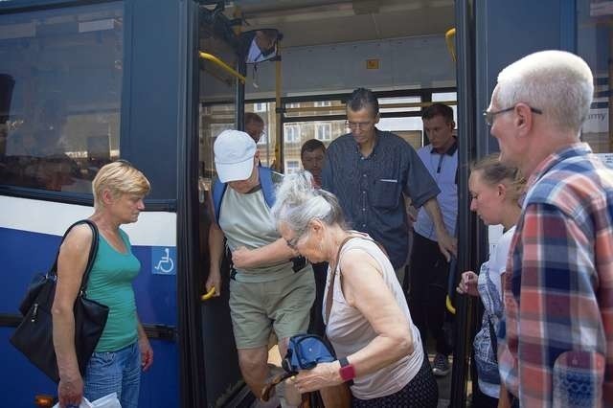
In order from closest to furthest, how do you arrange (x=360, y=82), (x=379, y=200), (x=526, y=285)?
1. (x=526, y=285)
2. (x=379, y=200)
3. (x=360, y=82)

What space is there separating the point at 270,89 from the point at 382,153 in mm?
2414

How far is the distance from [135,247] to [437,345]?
7.23 ft

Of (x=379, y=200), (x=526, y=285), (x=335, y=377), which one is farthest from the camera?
(x=379, y=200)

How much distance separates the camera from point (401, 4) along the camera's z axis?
12.4ft

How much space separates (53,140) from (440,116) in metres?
2.37

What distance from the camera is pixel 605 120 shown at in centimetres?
192

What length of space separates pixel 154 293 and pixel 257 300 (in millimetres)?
491

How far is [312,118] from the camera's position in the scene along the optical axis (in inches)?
191

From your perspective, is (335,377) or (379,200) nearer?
(335,377)

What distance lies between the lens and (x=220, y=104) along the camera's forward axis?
2.89 metres

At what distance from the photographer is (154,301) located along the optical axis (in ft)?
7.89

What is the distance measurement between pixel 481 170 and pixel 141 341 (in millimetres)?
1582

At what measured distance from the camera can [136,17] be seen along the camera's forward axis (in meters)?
2.40

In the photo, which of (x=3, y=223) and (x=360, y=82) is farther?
(x=360, y=82)

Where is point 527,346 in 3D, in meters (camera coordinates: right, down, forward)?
(0.43, 0.28, 1.01)

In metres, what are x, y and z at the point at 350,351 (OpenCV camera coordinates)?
(0.15, 0.51, 1.81)

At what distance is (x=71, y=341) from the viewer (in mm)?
1865

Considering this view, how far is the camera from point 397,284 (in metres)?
1.75

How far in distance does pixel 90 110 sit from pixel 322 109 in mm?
2634

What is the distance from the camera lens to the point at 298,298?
2.59m

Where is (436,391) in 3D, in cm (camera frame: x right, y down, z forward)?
(47, 67, 187)

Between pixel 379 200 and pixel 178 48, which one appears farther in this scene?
pixel 379 200
